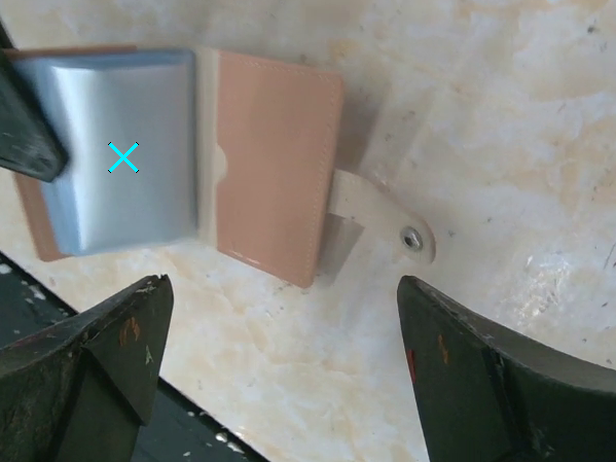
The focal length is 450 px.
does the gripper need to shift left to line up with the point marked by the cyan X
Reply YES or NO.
YES.

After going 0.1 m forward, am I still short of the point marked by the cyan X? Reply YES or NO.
NO.

